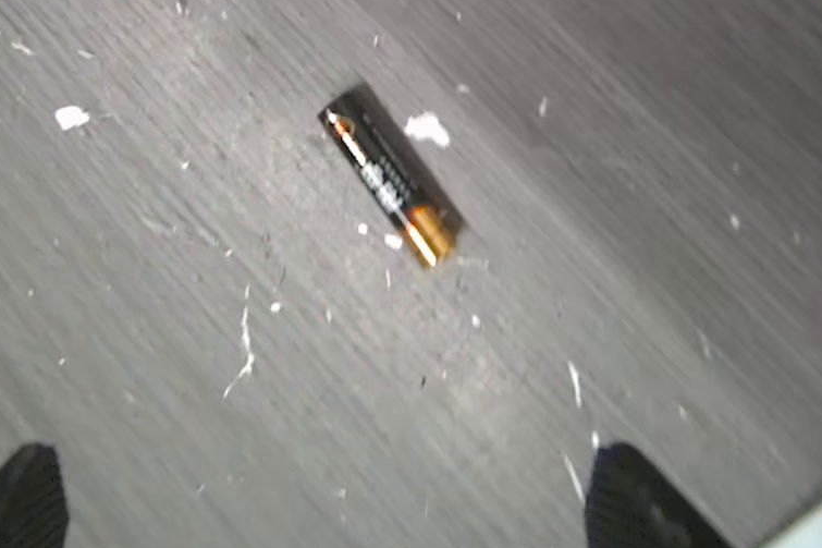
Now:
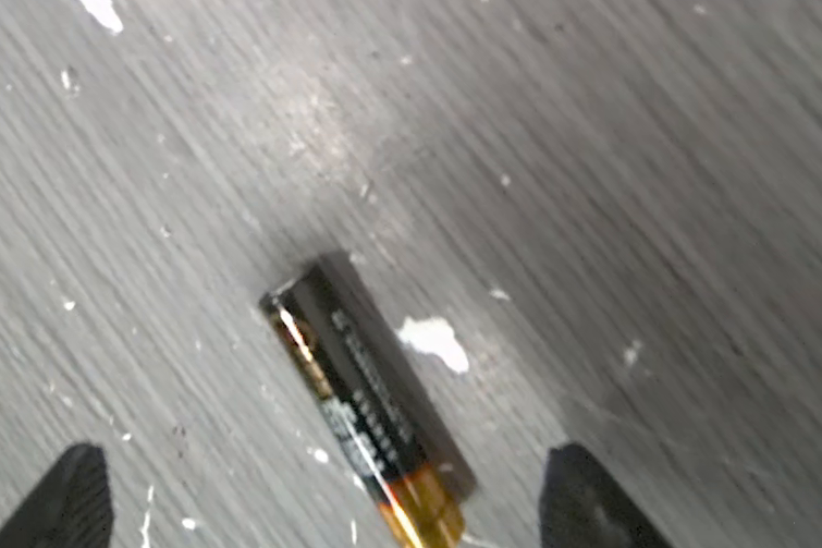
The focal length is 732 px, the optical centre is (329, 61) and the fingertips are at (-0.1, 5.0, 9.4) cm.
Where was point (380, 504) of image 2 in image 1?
[400, 230]
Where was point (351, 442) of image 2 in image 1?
[379, 192]
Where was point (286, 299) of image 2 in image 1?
[331, 107]
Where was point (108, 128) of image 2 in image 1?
[209, 34]
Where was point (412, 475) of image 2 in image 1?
[419, 207]
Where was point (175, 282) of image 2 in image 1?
[259, 131]
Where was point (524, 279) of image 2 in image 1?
[475, 74]
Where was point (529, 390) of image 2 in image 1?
[486, 146]
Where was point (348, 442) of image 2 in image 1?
[378, 192]
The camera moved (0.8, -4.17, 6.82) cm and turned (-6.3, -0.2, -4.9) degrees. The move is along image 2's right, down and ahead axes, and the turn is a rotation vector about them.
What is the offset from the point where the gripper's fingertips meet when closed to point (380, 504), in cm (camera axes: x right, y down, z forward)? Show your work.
Same point in image 1: (400, 230)
Lens distortion: small
Without the rotation = (400, 230) rotated by (6.3, 0.2, 4.9) degrees = (390, 153)
Disparity in y = 153 − 504 = -351 px
Pixels from centre = 153 − 61 = 92 px
Depth = (focal length × move down − pixels from centre × move ahead) / disparity = (732 × (-4.17) − 92 × 6.82) / (-351) = (-3052.44 − 627.44) / (-351) = -3679.88 / (-351) = 10.5 cm
Right of the camera ≈ 0.7 cm
Down from the camera ≈ 6.0 cm
Offset = (right, down, depth) − fingertips = (0.7, 6.0, 10.5) − (-0.1, 5.0, 9.4) = (0.8, 1.0, 1.1) cm
Between the fingers? maybe
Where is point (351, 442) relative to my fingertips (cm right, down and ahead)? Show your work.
Same point in image 1: (379, 192)
Lens distortion: small
Without the rotation = (379, 192) rotated by (6.3, 0.2, 4.9) degrees = (373, 114)
Disparity in y = 114 − 442 = -328 px
Pixels from centre = 114 − 61 = 53 px
Depth = (focal length × move down − pixels from centre × move ahead) / disparity = (732 × (-4.17) − 53 × 6.82) / (-328) = (-3052.44 − 361.46) / (-328) = -3413.9 / (-328) = 10.4 cm
Right of the camera ≈ 0.3 cm
Down from the camera ≈ 5.1 cm
Offset = (right, down, depth) − fingertips = (0.3, 5.1, 10.4) − (-0.1, 5.0, 9.4) = (0.4, 0.1, 1.0) cm
Between the fingers? maybe
